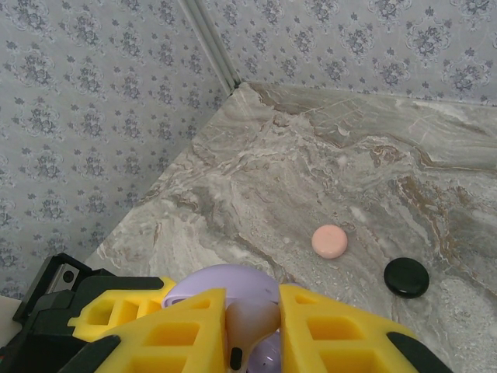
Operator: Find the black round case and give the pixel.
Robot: <406, 277>
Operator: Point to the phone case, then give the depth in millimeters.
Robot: I can't see the phone case here.
